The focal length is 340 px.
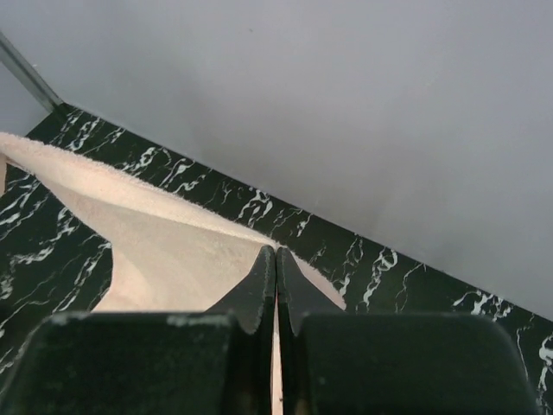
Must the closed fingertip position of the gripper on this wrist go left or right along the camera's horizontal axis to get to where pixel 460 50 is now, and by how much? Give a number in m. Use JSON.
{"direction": "right", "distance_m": 0.121}

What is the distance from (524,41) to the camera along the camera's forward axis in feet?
0.653

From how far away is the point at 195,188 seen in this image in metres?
0.574

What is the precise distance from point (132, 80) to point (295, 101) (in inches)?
10.93

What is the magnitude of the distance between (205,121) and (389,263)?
329mm

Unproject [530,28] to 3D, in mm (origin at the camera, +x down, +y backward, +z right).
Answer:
(-106, -193, 144)

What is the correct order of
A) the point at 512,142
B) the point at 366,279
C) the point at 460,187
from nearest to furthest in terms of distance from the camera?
the point at 512,142 → the point at 460,187 → the point at 366,279

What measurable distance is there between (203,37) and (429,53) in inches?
8.56

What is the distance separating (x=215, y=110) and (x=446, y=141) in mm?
277

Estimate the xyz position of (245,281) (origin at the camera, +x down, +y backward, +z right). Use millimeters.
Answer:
(21, -103, -10)

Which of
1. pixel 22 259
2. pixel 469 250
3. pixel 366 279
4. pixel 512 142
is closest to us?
pixel 512 142

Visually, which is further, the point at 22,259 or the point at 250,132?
the point at 22,259

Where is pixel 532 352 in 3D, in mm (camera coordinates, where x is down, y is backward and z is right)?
(173, -411, 310)

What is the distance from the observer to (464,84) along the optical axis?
0.239 meters

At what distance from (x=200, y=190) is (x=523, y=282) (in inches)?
18.54

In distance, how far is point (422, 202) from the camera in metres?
0.371

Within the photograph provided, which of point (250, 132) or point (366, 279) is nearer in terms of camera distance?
point (250, 132)

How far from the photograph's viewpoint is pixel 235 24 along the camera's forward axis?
30.3 centimetres

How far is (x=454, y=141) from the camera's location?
284 millimetres

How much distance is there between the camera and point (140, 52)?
1.366 ft

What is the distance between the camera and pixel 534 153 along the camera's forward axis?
0.255 metres

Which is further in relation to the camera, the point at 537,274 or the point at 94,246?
the point at 94,246

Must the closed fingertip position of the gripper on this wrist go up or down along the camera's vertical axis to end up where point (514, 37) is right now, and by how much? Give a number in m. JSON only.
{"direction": "up", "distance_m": 0.123}

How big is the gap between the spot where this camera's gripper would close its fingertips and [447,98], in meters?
0.198

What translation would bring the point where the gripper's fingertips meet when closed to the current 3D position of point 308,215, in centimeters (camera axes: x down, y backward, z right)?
(-1.2, -38.2, 4.7)

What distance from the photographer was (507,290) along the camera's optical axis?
425mm

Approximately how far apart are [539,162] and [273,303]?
0.893 ft
